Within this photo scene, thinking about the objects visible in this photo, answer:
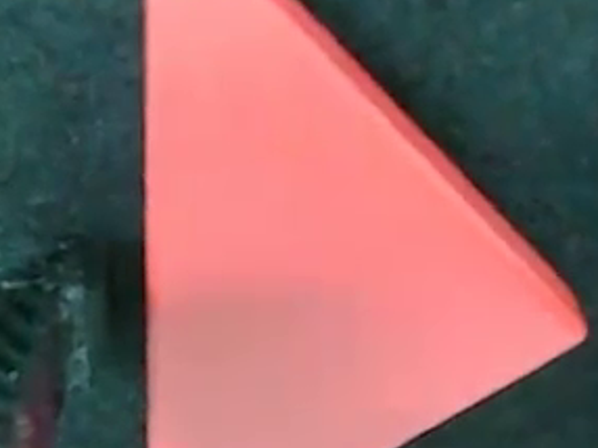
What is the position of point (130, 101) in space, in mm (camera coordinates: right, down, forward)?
(-18, -13, 99)

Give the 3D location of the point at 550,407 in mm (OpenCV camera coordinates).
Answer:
(31, 22, 127)

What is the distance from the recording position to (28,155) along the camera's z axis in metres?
0.102

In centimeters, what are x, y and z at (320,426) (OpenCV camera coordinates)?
(0.2, 2.4, 12.1)

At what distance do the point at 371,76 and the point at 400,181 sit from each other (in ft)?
0.038

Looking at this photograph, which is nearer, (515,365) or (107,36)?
(107,36)

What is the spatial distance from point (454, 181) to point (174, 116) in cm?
3.1

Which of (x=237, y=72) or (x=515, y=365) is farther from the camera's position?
(x=515, y=365)

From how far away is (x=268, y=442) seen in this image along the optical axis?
0.400 ft

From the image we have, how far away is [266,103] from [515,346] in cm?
4.2

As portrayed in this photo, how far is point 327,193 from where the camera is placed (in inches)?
4.04

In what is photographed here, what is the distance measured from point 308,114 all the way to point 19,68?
0.030m

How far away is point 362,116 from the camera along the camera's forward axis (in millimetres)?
97

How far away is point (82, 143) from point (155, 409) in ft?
0.119

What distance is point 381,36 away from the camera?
96 millimetres

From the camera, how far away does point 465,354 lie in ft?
0.377

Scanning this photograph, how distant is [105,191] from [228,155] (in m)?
0.016

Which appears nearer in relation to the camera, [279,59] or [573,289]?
[279,59]

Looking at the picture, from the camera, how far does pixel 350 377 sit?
11.7 cm

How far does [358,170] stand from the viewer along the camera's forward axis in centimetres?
10.1

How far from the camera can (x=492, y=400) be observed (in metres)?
0.126
